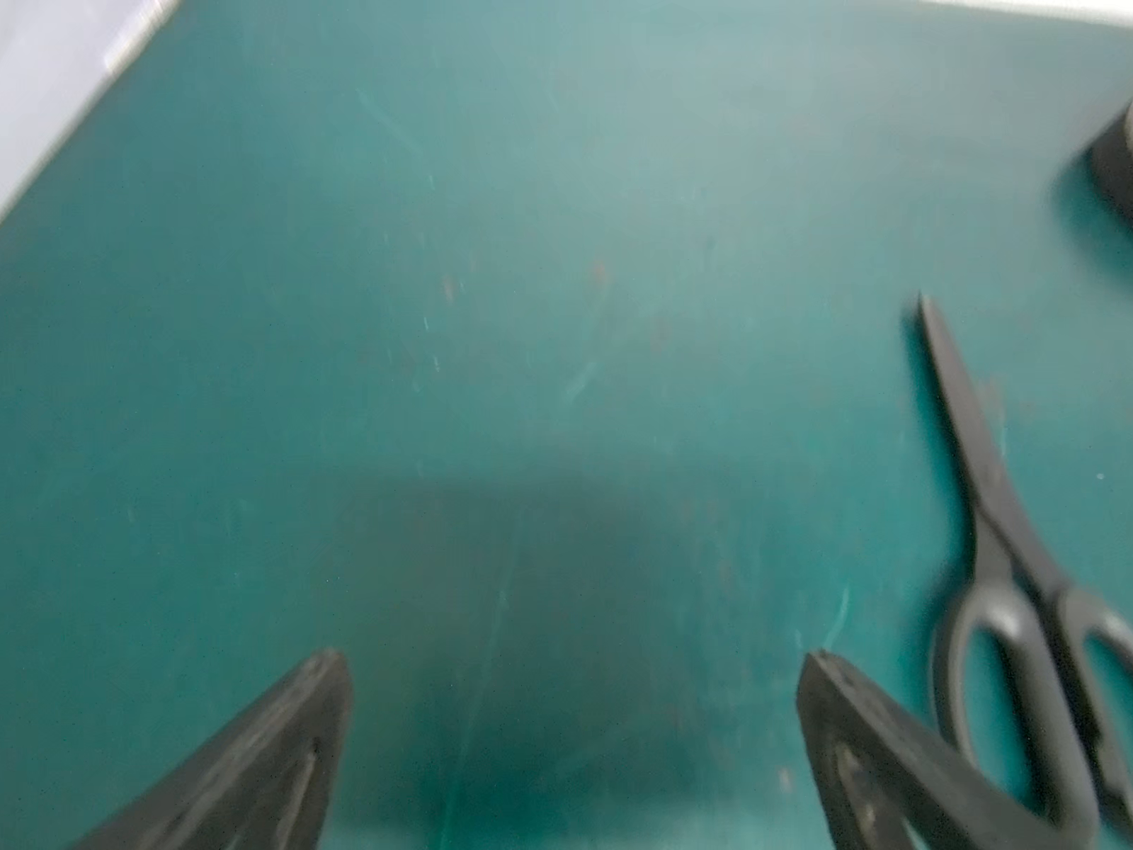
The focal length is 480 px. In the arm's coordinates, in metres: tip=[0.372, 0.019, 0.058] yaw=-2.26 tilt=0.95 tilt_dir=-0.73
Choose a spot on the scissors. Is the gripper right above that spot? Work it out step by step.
Scissors: pixel (1042, 627)
Going straight down, the gripper lands at: (567, 679)
Error right in the image ≈ 0.148 m
Error up in the image ≈ 0.013 m
Image right, in the arm's axes = (cos(yaw), sin(yaw)) = (cos(-2.26), sin(-2.26)) = (-0.636, -0.772)
Image up, in the arm's axes = (-sin(yaw), cos(yaw)) = (0.772, -0.636)
Move = error right · image right + error up · image up = 0.148 · (-0.636, -0.772) + 0.013 · (0.772, -0.636) = (-0.084, -0.123) m
Target = tip + move = (0.372, 0.019) + (-0.084, -0.123) = (0.288, -0.104) m
Length of the move = √((-0.084)² + (-0.123)²) = 0.149 m
Lined up (within 0.02 m)? 0.149 ≥ 0.02, so no
